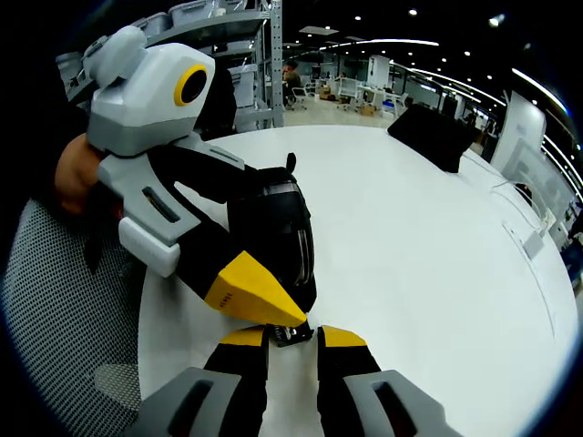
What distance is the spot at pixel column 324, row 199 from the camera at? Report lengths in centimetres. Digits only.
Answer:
22.7
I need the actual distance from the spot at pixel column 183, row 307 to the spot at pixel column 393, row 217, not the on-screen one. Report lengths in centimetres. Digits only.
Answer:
23.9
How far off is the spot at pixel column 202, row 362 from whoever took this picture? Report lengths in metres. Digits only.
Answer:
0.106
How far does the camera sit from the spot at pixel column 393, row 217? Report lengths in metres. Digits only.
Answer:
0.210
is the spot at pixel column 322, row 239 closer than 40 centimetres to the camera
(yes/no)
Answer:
yes
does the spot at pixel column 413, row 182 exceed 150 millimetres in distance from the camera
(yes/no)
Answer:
yes
